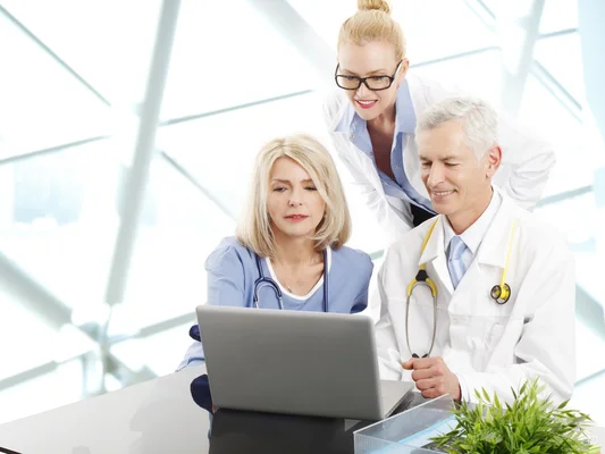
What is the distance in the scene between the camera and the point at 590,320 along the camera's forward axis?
4761 millimetres

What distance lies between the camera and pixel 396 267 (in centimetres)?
239

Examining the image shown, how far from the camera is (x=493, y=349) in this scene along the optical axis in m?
2.19

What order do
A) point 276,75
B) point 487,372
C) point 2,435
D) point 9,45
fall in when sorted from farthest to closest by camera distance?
point 276,75, point 9,45, point 487,372, point 2,435

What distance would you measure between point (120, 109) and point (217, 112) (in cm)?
51

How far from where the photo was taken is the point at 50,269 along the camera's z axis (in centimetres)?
371

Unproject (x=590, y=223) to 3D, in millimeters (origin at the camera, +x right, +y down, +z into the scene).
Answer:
(1620, -22, 4729)

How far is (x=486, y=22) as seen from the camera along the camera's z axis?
477 cm

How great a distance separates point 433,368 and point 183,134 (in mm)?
2552

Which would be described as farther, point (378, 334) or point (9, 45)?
point (9, 45)

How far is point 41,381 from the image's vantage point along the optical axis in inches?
147

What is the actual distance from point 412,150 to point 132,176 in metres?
1.64

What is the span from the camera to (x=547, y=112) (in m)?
4.88

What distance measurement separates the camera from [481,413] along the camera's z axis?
3.70ft

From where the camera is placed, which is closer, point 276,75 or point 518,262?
point 518,262

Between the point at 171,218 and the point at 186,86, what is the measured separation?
64 centimetres

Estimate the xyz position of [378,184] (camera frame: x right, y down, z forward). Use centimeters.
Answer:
(26, -15, 291)

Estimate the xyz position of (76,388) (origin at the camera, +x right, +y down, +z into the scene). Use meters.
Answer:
(-1.03, 0.74, 3.82)

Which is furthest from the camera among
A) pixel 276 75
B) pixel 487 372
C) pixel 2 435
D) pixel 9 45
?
pixel 276 75

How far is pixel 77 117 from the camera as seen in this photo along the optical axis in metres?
3.72

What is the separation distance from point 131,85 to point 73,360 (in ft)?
4.22

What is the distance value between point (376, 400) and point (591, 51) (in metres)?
3.58

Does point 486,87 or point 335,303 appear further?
point 486,87
